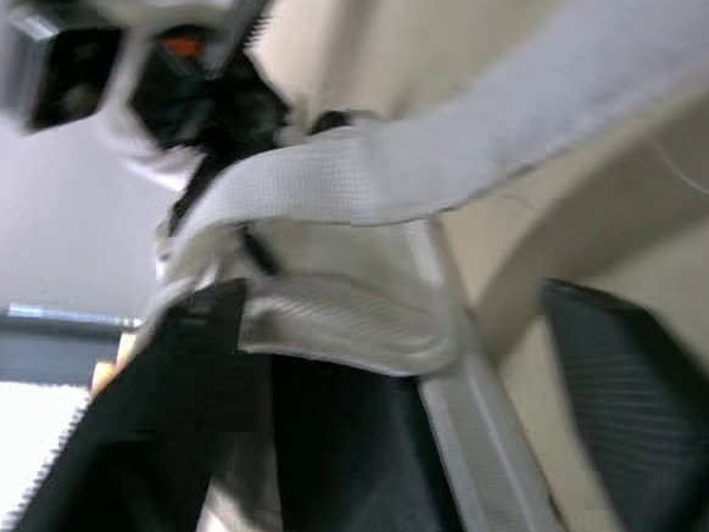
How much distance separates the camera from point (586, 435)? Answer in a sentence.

Measured from the camera, point (586, 435) is 0.080 m away.

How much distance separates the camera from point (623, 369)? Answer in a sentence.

Measured from the camera, point (623, 369) is 0.072 m away.

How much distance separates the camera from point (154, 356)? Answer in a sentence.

Measured from the camera, point (154, 356) is 0.069 m away.

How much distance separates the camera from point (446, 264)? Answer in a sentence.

Measured from the camera, point (446, 264) is 0.131 m away.

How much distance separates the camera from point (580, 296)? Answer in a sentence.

Measured from the camera, point (580, 296) is 0.087 m away.

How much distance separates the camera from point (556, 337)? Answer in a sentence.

Measured from the camera, point (556, 337) is 0.091 m away.

